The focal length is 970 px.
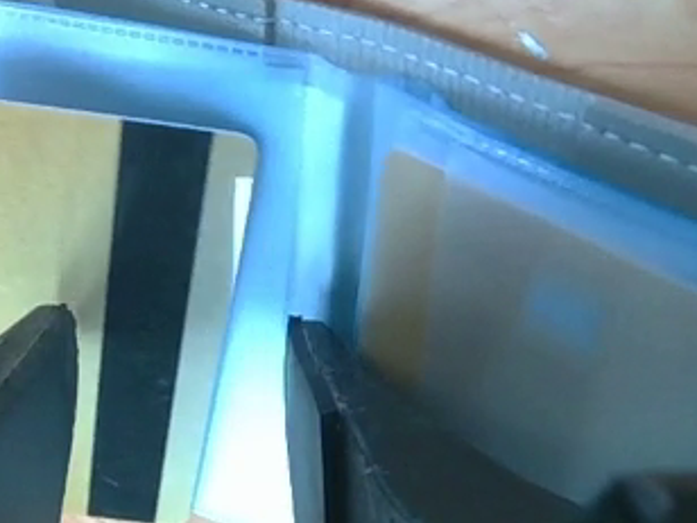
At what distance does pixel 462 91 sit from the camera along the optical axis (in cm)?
11.8

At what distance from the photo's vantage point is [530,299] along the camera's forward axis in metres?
0.121

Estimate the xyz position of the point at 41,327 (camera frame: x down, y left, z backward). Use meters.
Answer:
(0.009, 0.042, -0.128)

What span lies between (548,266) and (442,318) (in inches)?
0.73

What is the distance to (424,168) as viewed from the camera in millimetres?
124

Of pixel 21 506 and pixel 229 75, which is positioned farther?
pixel 229 75

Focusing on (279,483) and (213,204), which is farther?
(279,483)

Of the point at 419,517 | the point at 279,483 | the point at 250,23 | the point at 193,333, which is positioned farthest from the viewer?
the point at 279,483

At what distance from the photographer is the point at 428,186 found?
0.125m

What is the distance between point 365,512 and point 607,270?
0.050 metres

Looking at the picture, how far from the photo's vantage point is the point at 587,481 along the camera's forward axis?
12.6 centimetres

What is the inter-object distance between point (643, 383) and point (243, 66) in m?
0.064

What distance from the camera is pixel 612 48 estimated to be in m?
0.107

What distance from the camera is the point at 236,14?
0.436 ft

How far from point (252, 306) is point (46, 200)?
36 millimetres

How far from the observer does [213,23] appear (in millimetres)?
135

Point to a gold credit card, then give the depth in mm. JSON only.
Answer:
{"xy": [23, 245], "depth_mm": 140}

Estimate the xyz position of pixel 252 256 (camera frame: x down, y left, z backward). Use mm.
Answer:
(-1, 15, -147)
